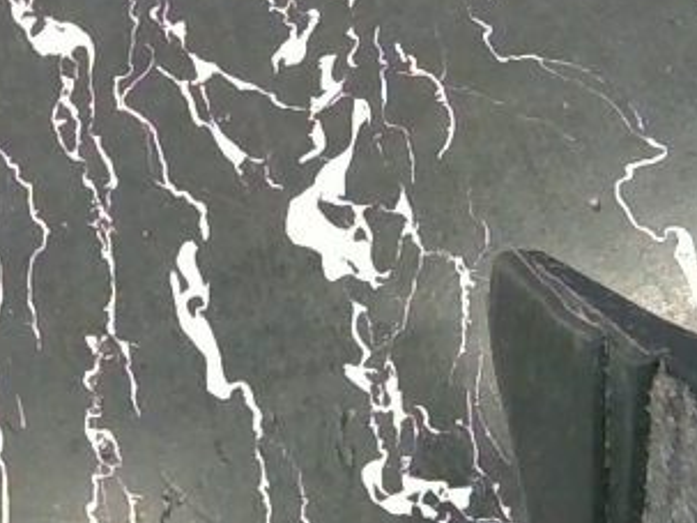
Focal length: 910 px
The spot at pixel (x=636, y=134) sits 10 in from the camera.
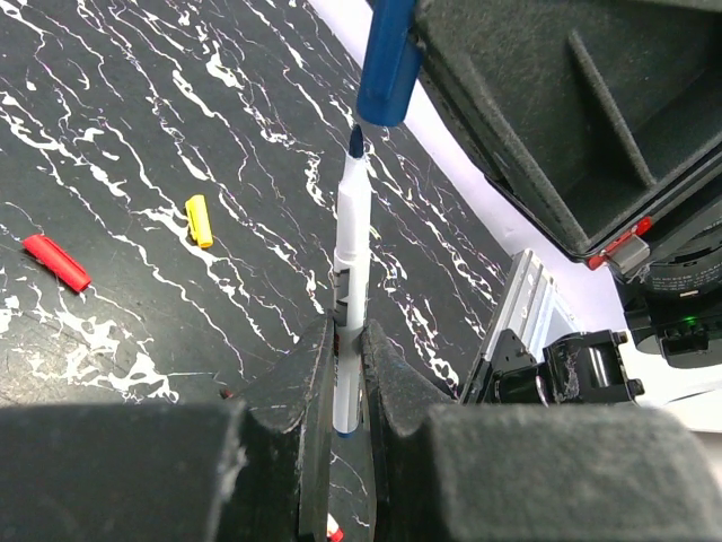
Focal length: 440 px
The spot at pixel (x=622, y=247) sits 5 in from the camera.
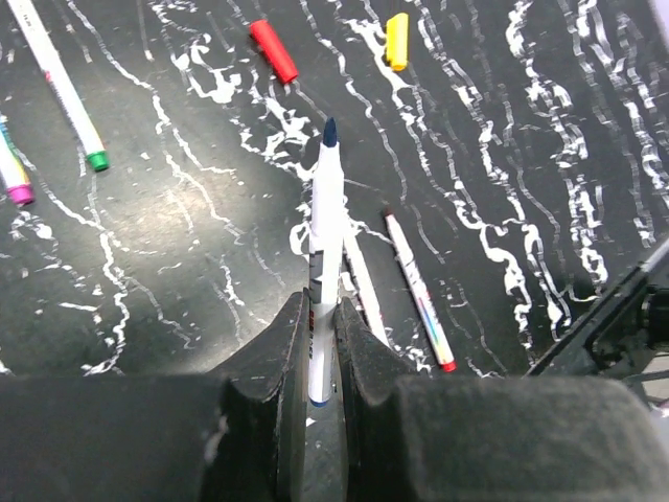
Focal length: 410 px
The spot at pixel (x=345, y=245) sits 11 in from the camera.
